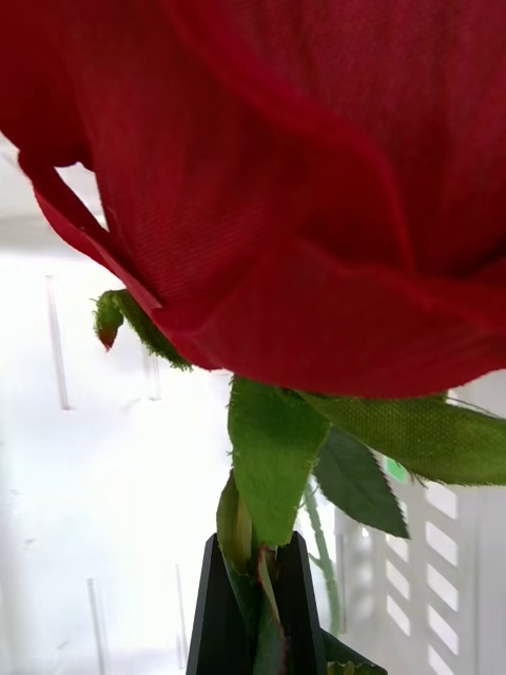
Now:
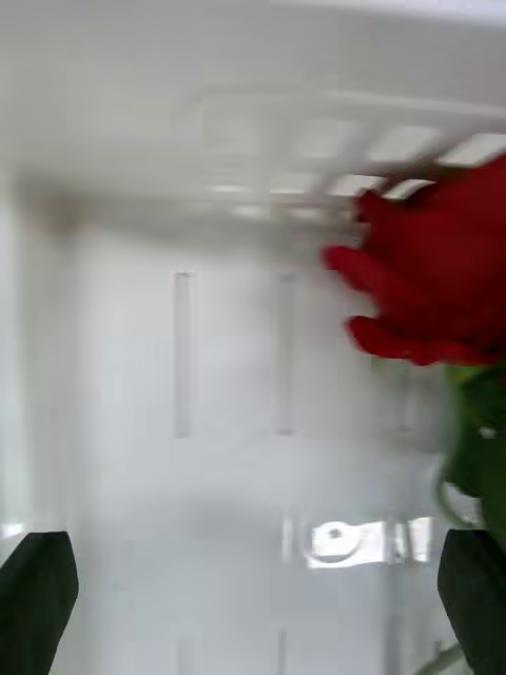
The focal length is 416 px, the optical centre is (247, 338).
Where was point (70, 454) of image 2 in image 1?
out of view
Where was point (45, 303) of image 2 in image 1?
out of view
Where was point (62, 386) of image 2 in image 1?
out of view
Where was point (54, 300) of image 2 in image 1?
out of view
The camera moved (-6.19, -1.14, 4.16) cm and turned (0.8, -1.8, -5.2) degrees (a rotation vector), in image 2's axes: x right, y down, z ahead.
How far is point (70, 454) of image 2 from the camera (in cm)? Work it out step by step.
Match in image 1: out of view, so can't triangulate
Estimated depth ≈ 18.5 cm
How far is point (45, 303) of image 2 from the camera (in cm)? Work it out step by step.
Match in image 1: out of view, so can't triangulate
Estimated depth ≈ 17.8 cm
